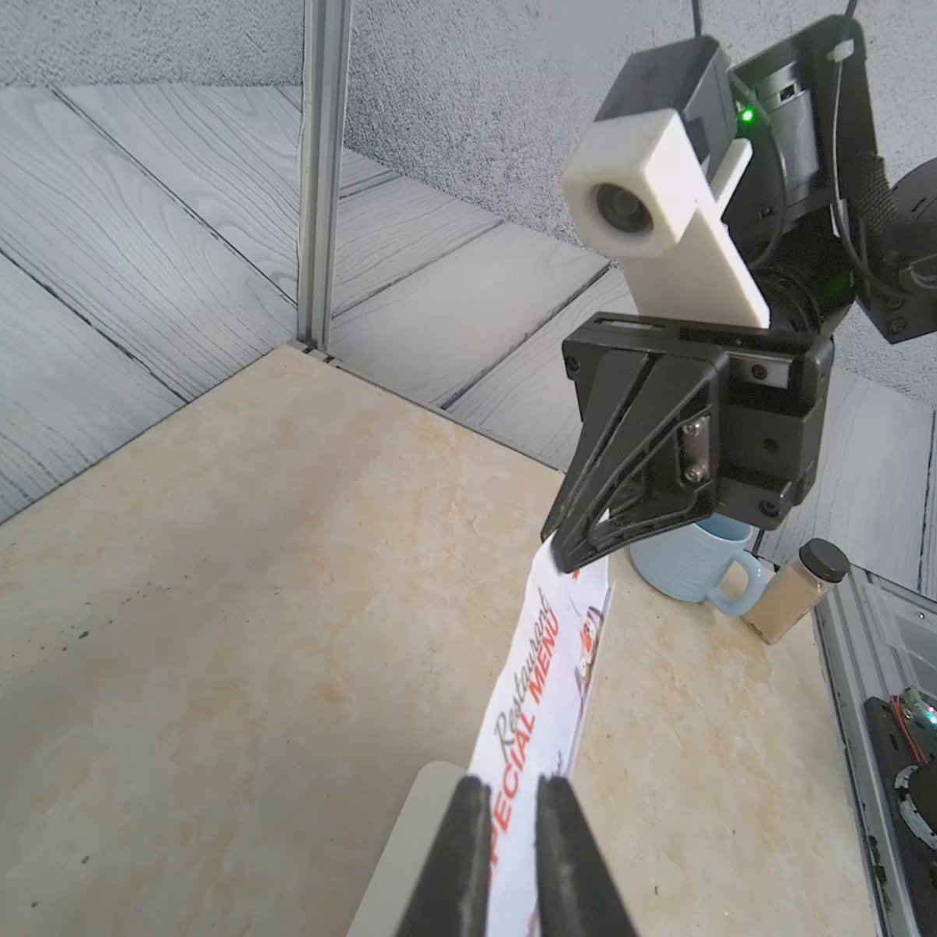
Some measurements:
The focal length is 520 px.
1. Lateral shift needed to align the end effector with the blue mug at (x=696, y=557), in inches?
7.5 right
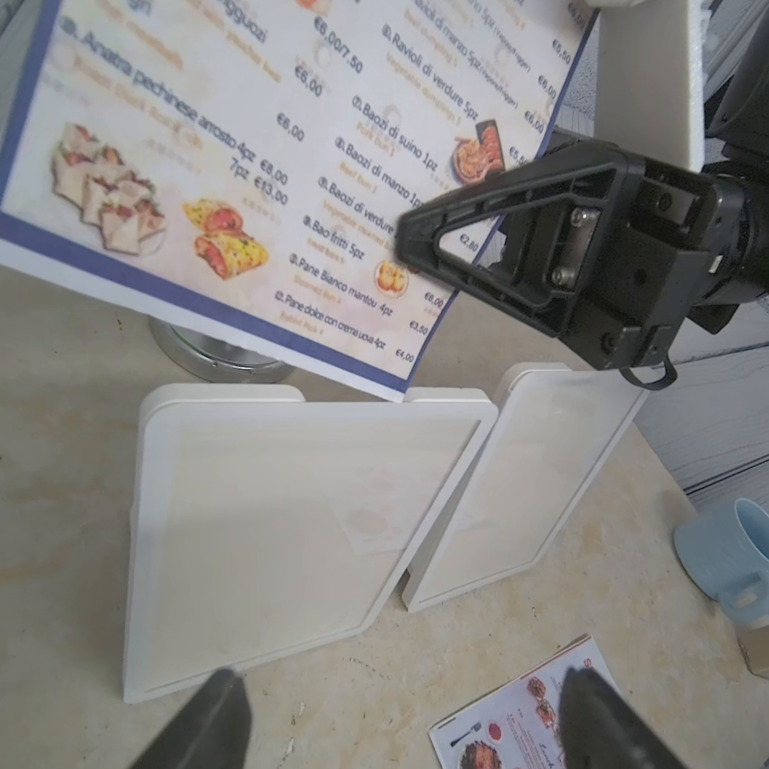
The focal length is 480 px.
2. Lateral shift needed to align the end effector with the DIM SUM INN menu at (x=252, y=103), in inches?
1.4 left
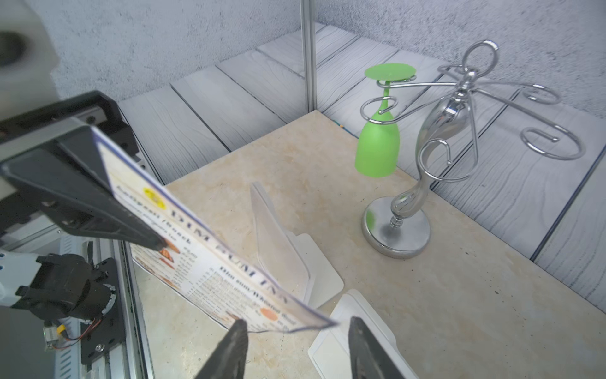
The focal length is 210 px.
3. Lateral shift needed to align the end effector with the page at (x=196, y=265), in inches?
2.6 left
